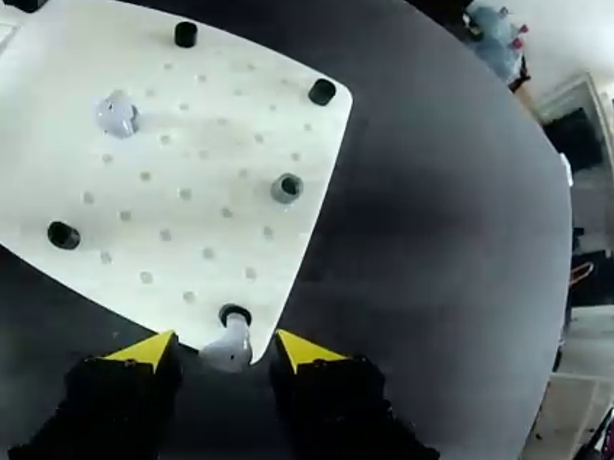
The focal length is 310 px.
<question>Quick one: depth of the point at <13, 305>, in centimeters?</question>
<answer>9.0 cm</answer>
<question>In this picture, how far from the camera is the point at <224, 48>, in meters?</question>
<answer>0.144 m</answer>
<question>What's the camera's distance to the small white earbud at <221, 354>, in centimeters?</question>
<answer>9.1 cm</answer>
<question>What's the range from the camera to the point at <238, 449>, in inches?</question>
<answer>4.8 in</answer>
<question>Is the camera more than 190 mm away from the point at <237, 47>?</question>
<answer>No</answer>
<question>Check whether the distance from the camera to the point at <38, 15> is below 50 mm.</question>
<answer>No</answer>
